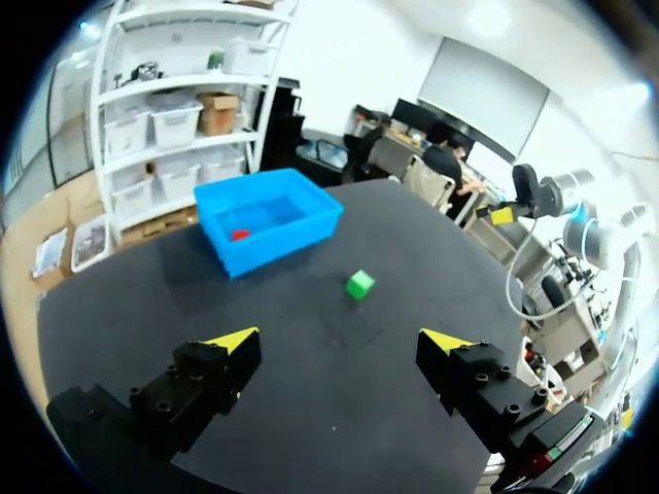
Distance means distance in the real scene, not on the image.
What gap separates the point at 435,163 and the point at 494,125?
1.75 m

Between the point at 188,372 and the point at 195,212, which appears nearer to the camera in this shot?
the point at 188,372

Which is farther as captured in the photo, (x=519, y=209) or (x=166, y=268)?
(x=519, y=209)

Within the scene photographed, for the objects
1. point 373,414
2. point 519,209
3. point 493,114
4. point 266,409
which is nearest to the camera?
point 266,409

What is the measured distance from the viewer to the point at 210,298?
0.840ft

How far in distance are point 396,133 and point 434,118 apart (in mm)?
588

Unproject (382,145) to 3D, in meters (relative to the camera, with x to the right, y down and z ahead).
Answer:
(0.623, -1.515, 2.797)

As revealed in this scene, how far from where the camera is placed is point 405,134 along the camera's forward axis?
2.78 metres

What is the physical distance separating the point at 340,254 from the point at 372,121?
8.359ft

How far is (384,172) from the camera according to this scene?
8.912 feet

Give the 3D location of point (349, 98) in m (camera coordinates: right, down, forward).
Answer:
(0.125, -1.783, 2.067)

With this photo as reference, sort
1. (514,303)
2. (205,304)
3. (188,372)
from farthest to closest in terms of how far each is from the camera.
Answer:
(514,303)
(205,304)
(188,372)

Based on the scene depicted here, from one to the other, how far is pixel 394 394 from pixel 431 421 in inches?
3.08

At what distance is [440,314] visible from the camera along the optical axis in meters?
0.38

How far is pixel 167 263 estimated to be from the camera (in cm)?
26.2

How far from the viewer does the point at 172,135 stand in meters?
0.78

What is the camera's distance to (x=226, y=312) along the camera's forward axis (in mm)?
252

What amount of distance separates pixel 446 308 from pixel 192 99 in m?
1.65

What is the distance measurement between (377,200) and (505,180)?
8.775 ft

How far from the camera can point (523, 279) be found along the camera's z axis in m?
2.26

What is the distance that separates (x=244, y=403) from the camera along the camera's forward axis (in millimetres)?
179

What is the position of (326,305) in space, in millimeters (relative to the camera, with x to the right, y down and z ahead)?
(-18, 80, 318)

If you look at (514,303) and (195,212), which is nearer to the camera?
(514,303)
